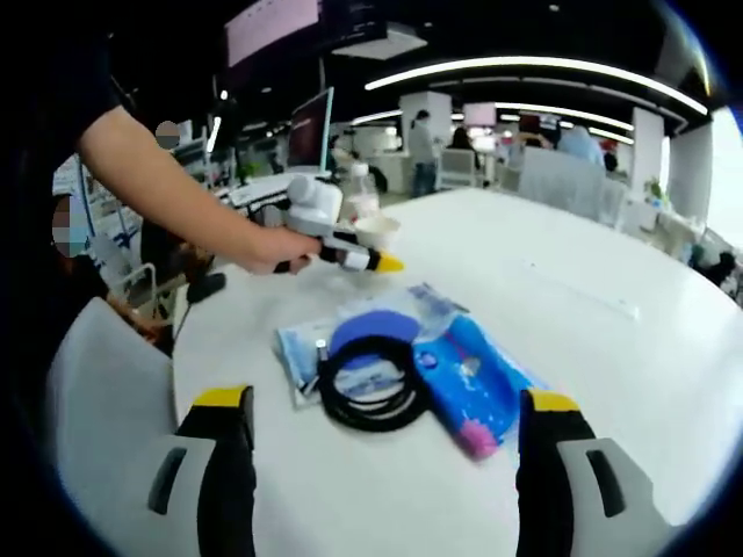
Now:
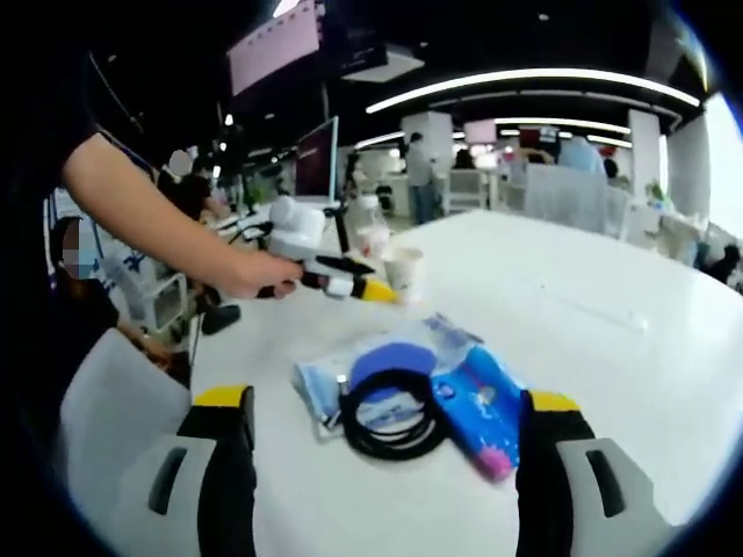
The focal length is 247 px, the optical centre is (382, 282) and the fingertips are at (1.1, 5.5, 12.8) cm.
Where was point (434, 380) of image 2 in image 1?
[416, 348]
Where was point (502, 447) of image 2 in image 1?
[485, 422]
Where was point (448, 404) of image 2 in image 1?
[429, 374]
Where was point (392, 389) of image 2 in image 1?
[373, 356]
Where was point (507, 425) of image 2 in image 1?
[493, 399]
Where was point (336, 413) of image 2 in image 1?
[313, 379]
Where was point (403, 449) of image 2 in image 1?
[382, 420]
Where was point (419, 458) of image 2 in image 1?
[399, 430]
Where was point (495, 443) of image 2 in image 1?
[478, 418]
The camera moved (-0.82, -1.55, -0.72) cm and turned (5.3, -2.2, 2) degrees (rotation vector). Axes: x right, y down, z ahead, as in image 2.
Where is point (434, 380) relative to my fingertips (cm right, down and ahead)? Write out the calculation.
Match in image 1: (416, 348)
Lens distortion: small
Corrected for the turn = (416, 348) rotated by (-5.3, 2.2, -2) degrees = (430, 372)
Parallax in y = 372 − 380 = -8 px, too small to triangulate
Estimated depth ≈ 23.3 cm
Right of the camera ≈ 5.3 cm
Down from the camera ≈ 9.9 cm
From the fingertips = (right, down, depth) − fingertips = (5.3, 9.9, 23.3) − (1.1, 5.5, 12.8) = (4.2, 4.4, 10.5) cm
If I closed now, would that point be between the fingertips? no
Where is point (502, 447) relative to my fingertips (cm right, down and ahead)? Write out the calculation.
Match in image 1: (485, 422)
Lens distortion: too large to triangulate
Estimated depth ≈ 15.7 cm
Right of the camera ≈ 10.2 cm
Down from the camera ≈ 14.1 cm
From the fingertips = (right, down, depth) − fingertips = (10.2, 14.1, 15.7) − (1.1, 5.5, 12.8) = (9.1, 8.6, 2.9) cm
If I closed now, would that point be between the fingertips? no
